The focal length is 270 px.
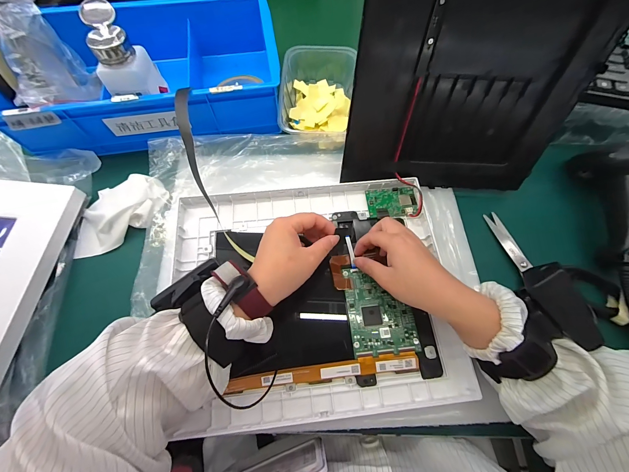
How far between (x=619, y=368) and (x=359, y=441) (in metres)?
0.25

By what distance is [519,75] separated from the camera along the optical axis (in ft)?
0.90

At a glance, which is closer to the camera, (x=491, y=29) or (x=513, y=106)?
(x=491, y=29)

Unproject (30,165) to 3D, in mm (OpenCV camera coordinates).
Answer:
(-379, -95, 366)

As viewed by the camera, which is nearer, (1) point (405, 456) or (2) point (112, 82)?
(1) point (405, 456)

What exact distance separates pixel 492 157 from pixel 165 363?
40.4cm

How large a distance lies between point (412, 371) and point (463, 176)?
252 millimetres

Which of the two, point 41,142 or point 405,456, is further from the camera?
point 41,142

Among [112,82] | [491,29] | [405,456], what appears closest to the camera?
[491,29]

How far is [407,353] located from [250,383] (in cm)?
16.1

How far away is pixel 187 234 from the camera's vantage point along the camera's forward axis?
13.22 inches

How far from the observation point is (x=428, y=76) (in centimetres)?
27.5

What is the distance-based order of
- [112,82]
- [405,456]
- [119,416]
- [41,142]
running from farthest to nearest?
[41,142], [112,82], [405,456], [119,416]

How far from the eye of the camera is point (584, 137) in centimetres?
41.5

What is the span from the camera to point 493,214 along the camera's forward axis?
1.218 feet

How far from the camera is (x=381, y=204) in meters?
0.35

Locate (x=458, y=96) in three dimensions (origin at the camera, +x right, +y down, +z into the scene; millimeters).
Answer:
(152, -148, 290)

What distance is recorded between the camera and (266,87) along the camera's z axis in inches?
13.36

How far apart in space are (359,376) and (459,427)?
0.362ft

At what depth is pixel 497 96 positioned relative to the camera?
29.2cm

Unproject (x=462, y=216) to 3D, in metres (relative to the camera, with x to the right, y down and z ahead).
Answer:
(0.195, -0.026, 0.362)

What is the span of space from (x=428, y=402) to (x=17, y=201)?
0.78 meters

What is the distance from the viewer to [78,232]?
1.145ft
